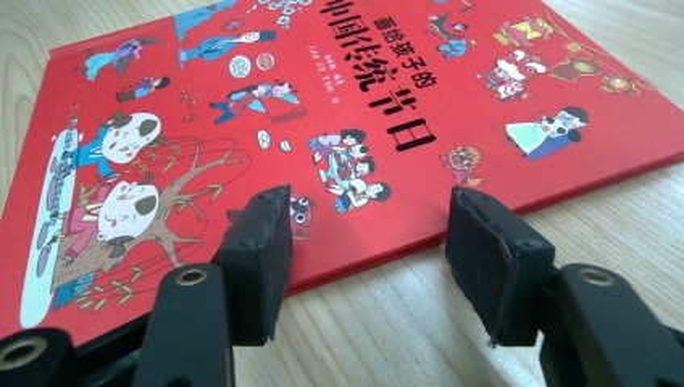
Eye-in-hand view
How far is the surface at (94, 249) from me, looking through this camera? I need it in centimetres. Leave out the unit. 11.9
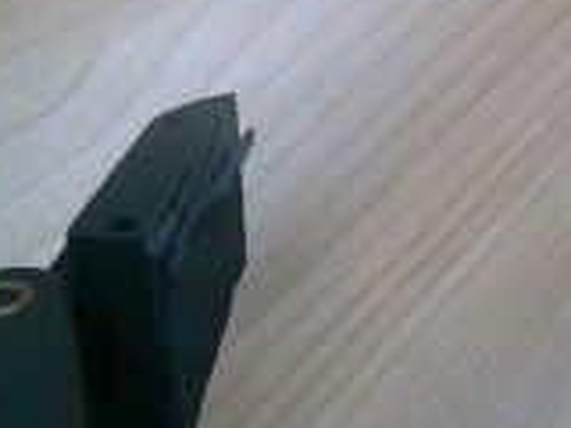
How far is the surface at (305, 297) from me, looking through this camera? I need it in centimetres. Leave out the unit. 14.8
